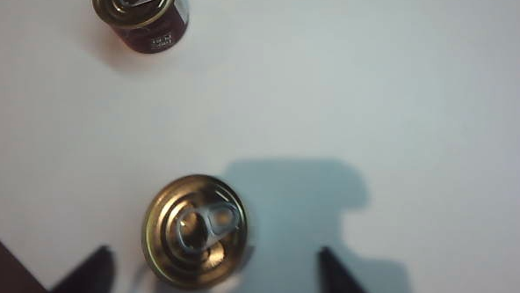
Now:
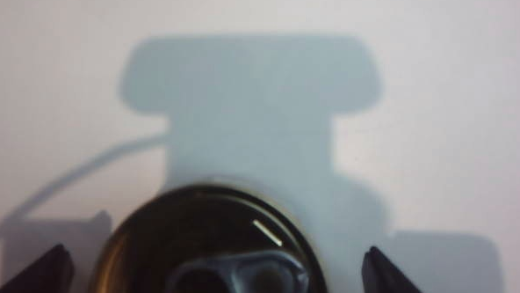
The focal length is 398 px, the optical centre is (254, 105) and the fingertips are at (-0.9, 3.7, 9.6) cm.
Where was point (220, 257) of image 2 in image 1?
[201, 207]
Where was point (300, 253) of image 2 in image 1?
[236, 204]
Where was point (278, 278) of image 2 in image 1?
[226, 214]
